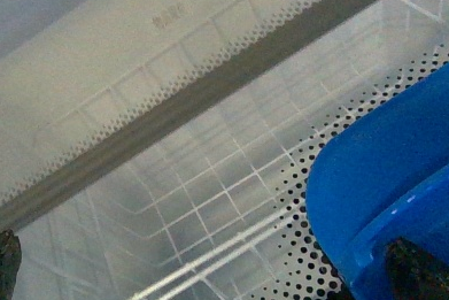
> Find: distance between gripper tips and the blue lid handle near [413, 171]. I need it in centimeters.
5.0 cm.
